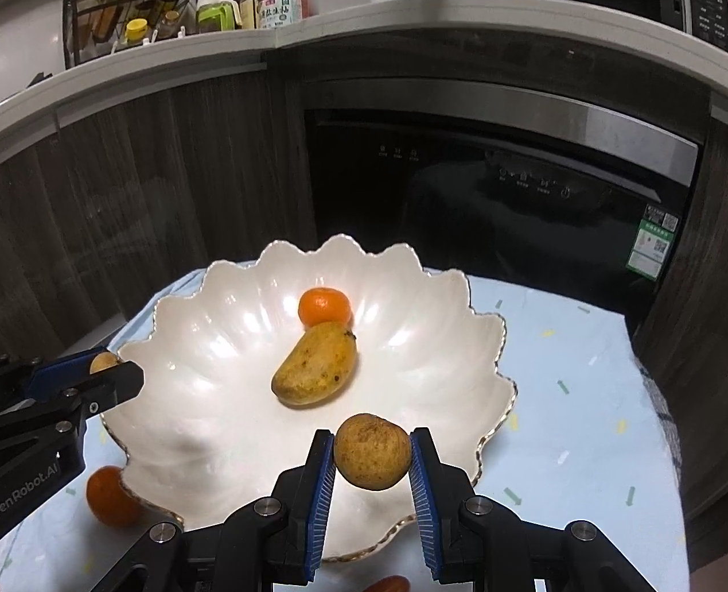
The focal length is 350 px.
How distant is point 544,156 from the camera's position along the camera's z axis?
358 millimetres

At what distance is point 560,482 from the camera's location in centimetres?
19.0

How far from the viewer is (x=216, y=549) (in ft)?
0.183

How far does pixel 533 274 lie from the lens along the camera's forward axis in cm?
44.3

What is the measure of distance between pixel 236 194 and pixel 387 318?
415 millimetres

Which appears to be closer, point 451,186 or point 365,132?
point 451,186

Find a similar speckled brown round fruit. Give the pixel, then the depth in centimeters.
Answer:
[373, 452], 9.6 centimeters

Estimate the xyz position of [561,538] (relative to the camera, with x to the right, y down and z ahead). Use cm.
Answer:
(4.4, 5.1, 5.5)

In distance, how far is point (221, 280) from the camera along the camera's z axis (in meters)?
0.313

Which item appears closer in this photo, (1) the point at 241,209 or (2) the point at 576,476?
(2) the point at 576,476

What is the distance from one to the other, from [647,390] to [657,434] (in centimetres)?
4.8

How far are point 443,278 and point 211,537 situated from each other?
10.15 inches

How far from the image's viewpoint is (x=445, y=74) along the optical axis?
1.249 ft

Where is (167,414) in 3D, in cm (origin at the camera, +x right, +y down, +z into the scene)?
(-15.1, 8.5, 22.8)

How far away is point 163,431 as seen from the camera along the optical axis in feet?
0.700

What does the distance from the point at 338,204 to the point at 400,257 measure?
34.8cm

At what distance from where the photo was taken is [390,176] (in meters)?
0.523

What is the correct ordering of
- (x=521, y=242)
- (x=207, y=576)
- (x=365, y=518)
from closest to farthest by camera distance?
1. (x=207, y=576)
2. (x=365, y=518)
3. (x=521, y=242)
